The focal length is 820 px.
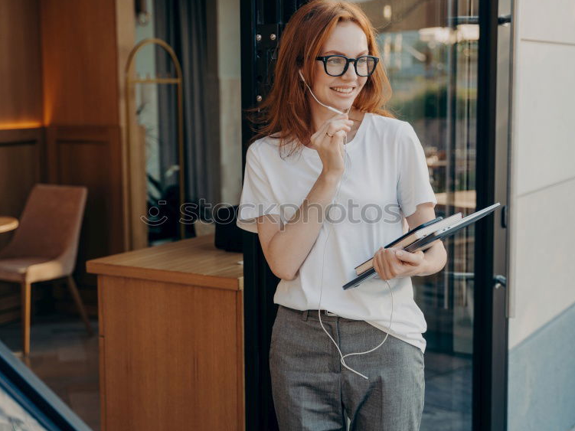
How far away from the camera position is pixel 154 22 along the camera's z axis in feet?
19.9

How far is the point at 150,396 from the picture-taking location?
2.60 metres

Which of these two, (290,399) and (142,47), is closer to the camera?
(290,399)

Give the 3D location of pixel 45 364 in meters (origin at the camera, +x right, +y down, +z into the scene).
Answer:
(-1.34, 0.83, 4.56)

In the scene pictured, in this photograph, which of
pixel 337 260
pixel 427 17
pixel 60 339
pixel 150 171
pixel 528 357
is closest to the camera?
pixel 337 260

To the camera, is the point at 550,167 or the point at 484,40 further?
the point at 550,167

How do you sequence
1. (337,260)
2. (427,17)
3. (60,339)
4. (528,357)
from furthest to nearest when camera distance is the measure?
1. (60,339)
2. (528,357)
3. (427,17)
4. (337,260)

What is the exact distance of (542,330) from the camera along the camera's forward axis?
11.1 feet

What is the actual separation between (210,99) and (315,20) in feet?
15.7

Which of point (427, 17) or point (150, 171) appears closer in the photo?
point (427, 17)

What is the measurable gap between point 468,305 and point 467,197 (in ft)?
1.20

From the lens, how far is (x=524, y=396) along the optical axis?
127 inches

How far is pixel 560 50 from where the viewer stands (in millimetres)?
3378

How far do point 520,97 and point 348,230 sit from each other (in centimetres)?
147

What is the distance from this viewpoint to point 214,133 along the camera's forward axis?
20.9 feet

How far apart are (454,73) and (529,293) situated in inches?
38.7

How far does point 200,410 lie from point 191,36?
4.28 meters

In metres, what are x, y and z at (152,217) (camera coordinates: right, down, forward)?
(-1.03, 0.01, 6.26)

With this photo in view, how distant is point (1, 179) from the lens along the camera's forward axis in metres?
5.49

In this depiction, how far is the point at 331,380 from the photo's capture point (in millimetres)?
1682

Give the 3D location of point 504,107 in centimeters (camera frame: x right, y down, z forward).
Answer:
(71, -35, 272)

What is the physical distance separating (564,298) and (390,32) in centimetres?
186

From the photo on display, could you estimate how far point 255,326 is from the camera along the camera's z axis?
214 centimetres
